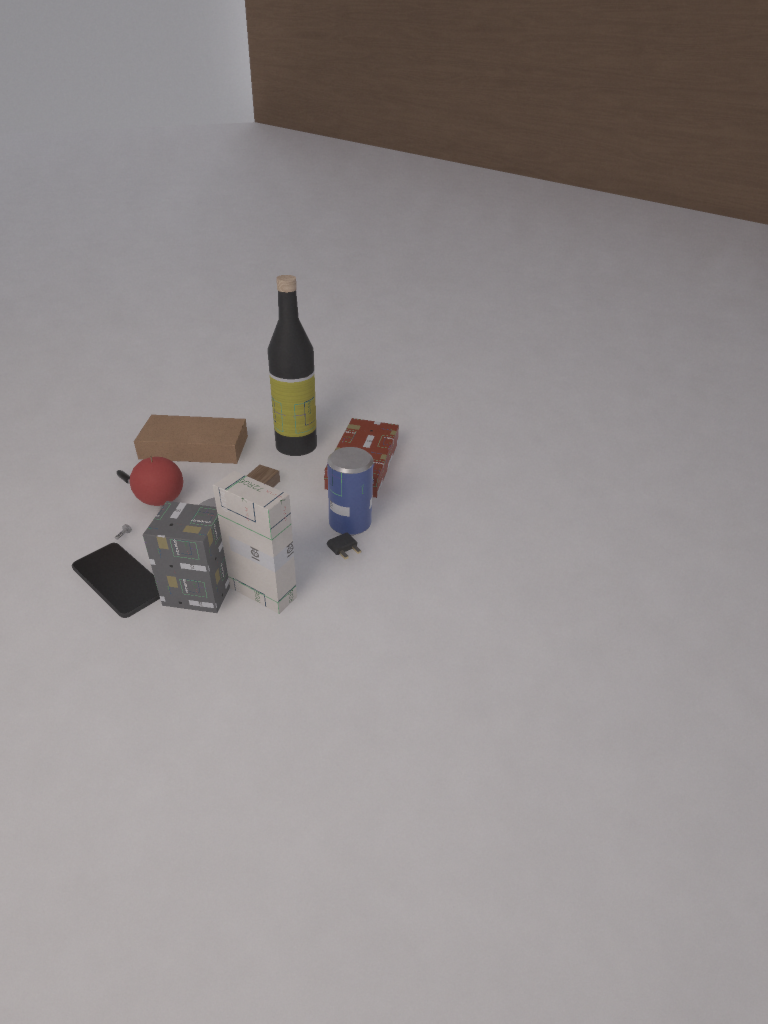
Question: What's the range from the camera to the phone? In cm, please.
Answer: It's 80.6 cm away.

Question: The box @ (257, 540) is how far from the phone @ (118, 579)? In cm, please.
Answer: That's roughly 23.3 cm.

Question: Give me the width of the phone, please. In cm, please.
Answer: I'd say 7.0 cm.

